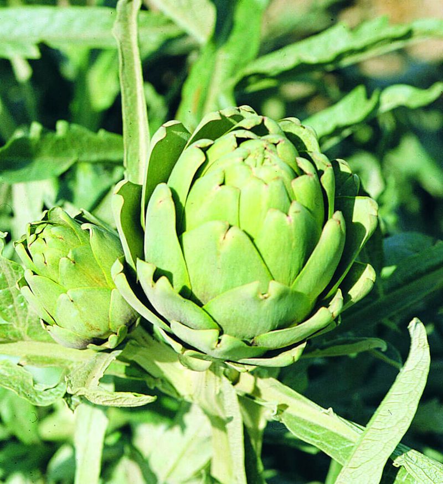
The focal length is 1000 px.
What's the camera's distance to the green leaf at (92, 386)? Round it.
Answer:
41 centimetres
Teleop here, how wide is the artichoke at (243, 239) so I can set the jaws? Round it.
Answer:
10 centimetres
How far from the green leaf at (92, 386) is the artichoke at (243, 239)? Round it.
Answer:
10 centimetres
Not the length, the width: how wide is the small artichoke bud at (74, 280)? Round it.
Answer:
4 centimetres
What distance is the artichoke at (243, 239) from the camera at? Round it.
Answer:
37 centimetres
